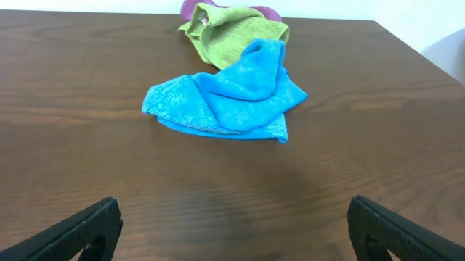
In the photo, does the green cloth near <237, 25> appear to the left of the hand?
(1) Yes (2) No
(2) No

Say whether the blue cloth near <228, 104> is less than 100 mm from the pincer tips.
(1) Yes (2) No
(2) No

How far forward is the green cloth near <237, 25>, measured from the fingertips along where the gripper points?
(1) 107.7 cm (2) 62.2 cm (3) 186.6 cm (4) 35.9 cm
(4) 35.9 cm

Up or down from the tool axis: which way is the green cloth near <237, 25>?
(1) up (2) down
(1) up

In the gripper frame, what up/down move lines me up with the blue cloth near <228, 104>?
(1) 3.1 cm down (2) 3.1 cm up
(1) 3.1 cm down

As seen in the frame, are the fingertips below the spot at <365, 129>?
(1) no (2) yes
(2) yes

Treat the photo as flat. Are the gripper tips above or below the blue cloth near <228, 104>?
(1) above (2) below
(2) below

